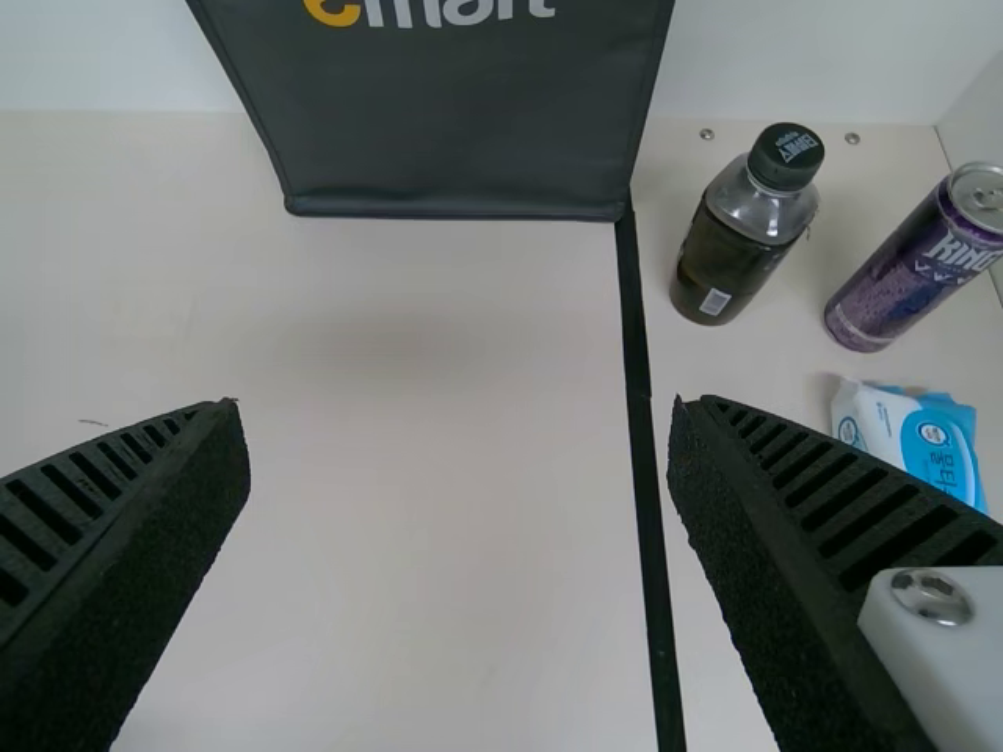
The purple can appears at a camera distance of 40 centimetres.
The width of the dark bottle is 7 centimetres.
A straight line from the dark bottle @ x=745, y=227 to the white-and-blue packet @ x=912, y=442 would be 19 centimetres long.
